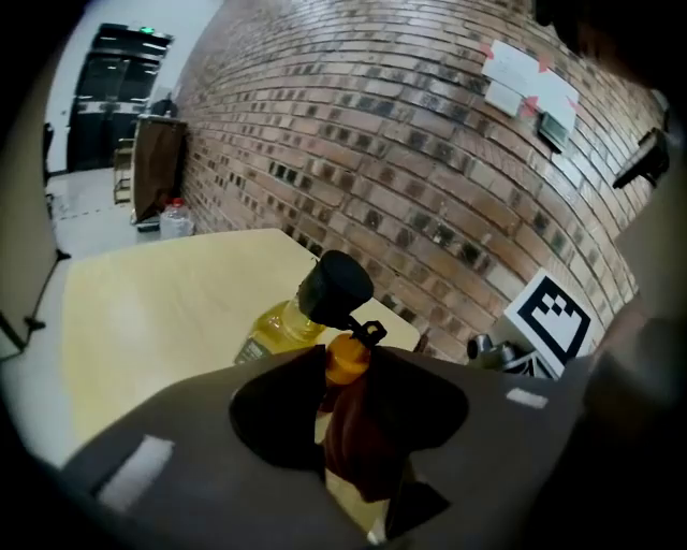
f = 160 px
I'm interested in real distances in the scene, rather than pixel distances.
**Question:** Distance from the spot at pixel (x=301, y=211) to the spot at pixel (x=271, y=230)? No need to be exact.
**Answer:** 0.13 m

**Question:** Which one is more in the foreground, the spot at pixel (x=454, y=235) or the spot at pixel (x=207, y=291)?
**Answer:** the spot at pixel (x=207, y=291)

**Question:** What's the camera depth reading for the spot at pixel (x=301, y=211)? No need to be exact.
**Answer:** 0.53 m

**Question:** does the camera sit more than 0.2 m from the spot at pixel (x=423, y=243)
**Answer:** yes

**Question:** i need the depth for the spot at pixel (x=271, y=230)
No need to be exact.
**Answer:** 0.54 m

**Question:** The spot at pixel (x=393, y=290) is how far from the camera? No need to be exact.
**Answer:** 0.46 m

